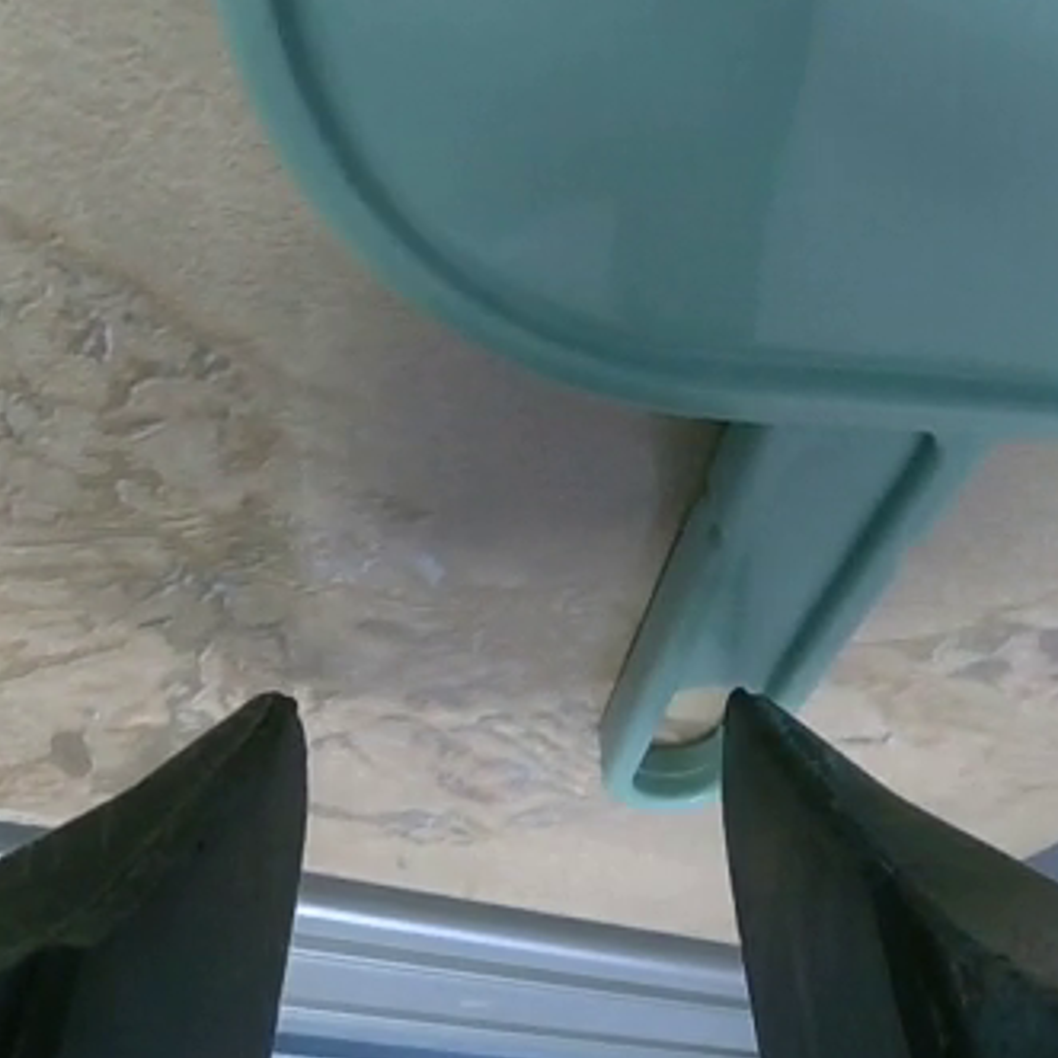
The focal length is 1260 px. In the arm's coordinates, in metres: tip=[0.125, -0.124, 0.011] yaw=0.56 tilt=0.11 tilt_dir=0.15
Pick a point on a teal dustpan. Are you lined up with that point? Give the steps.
Teal dustpan: pixel (877, 123)
Going straight down, the gripper lands at: (505, 652)
Offset right in the image ~ 0.027 m
Offset up in the image ~ 0.077 m
Image right, in the arm's axes = (cos(yaw), sin(yaw)) = (cos(0.56), sin(0.56)) = (0.847, 0.531)
Image up, in the arm's axes = (-sin(yaw), cos(yaw)) = (-0.531, 0.847)
Move = offset right * image right + offset up * image up = 0.027 * (0.847, 0.531) + 0.077 * (-0.531, 0.847) = (-0.018, 0.080) m
Target = tip + move = (0.125, -0.124) + (-0.018, 0.080) = (0.107, -0.044) m
Length of the move = sqrt((-0.018)**2 + 0.080**2) = 0.082 m
Lined up (within 0.02 m)? 0.082 >= 0.02, so no
